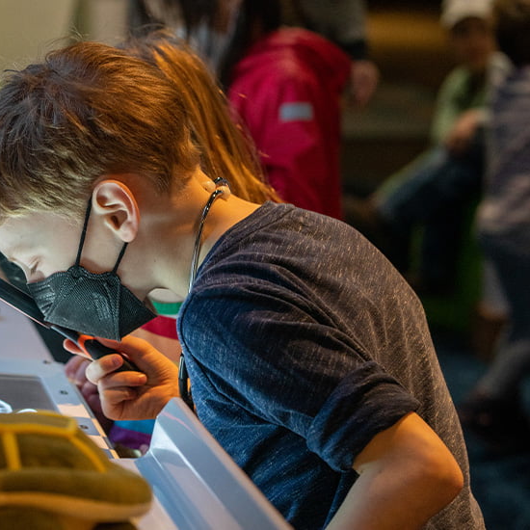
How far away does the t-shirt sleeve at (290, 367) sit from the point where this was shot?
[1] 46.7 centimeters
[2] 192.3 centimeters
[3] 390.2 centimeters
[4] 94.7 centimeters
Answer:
[4]
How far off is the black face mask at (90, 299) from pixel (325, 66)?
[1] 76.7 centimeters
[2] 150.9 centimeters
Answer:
[1]
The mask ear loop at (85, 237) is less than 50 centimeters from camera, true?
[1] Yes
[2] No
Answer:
[2]
